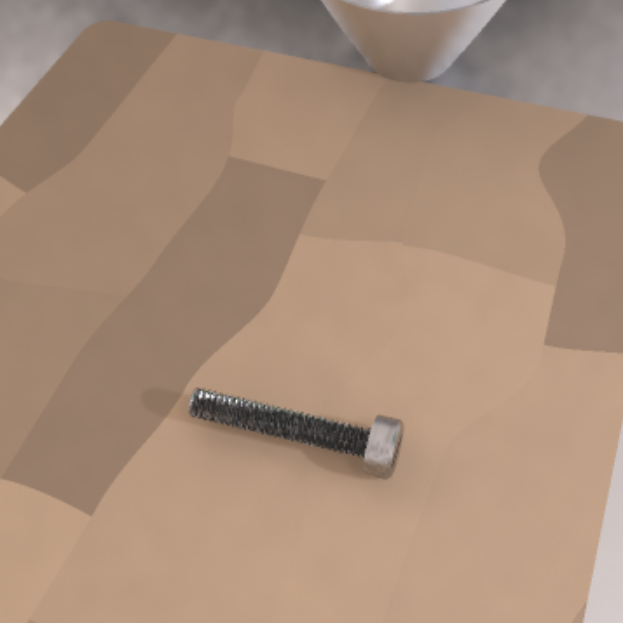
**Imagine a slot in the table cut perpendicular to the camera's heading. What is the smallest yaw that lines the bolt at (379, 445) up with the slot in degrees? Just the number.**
18

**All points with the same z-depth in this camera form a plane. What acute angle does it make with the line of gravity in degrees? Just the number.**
50

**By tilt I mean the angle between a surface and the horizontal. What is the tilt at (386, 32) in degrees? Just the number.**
62

